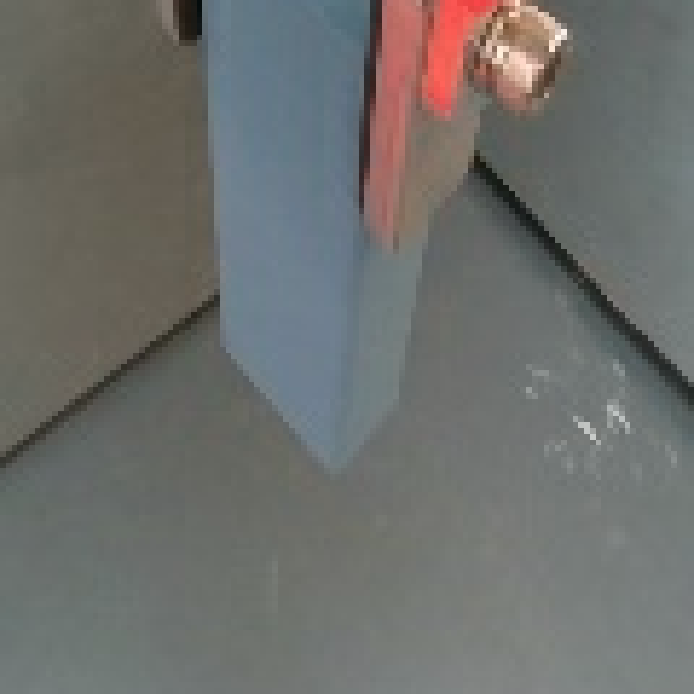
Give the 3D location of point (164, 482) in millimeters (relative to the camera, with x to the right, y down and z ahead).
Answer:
(-73, 40, 358)

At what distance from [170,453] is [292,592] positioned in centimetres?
6.5

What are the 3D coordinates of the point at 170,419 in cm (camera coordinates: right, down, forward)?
(-7.3, 2.2, 37.1)

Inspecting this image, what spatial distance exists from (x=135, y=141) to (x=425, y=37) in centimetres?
26.8

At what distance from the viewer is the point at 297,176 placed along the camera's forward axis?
0.15m

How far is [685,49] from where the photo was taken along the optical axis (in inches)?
15.62

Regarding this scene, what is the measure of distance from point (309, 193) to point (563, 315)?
27.8 cm

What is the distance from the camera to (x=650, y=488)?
1.251 feet

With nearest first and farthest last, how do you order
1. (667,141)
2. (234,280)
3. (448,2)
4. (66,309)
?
(448,2) < (234,280) < (66,309) < (667,141)

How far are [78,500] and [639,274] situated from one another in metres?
0.25

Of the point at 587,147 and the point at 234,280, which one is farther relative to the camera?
the point at 587,147

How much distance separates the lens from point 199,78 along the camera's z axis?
0.37 metres

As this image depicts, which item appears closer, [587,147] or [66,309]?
[66,309]

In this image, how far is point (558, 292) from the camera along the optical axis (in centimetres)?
42.0

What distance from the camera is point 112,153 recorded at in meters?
0.36

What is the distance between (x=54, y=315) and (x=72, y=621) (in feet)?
0.29

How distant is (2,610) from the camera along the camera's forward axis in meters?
0.33

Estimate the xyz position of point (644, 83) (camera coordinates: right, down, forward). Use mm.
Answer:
(130, -87, 404)

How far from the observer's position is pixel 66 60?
343mm

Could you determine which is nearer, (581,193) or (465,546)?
(465,546)

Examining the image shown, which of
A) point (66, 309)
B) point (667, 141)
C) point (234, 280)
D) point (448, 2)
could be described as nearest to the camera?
point (448, 2)

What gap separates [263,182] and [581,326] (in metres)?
0.28

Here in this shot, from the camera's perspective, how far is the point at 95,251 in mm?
358
